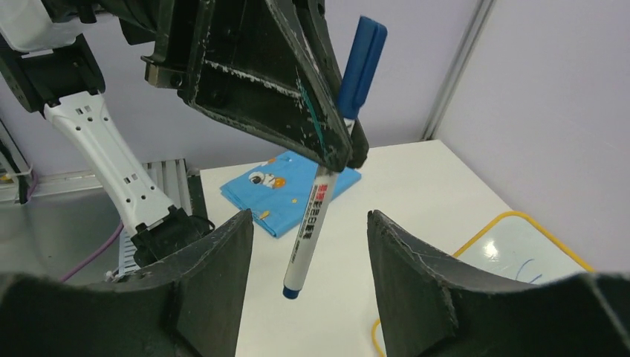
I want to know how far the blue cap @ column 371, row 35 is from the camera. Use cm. 12.4 centimeters
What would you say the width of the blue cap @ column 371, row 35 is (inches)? 0.5 inches
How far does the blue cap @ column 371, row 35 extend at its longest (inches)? 1.5 inches
